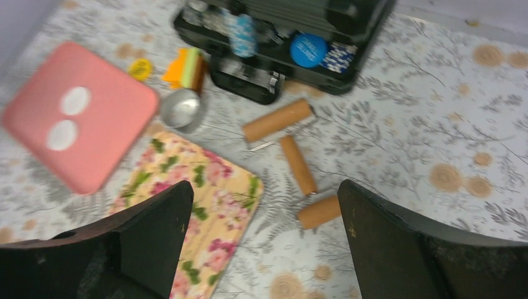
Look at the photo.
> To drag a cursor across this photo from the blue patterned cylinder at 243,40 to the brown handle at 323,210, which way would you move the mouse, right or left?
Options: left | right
right
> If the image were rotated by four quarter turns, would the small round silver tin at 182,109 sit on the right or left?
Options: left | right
left
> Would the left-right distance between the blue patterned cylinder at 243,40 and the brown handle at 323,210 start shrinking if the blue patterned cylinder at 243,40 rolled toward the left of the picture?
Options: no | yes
no
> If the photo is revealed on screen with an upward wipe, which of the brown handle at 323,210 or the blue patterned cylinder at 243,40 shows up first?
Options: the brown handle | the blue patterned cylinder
the brown handle
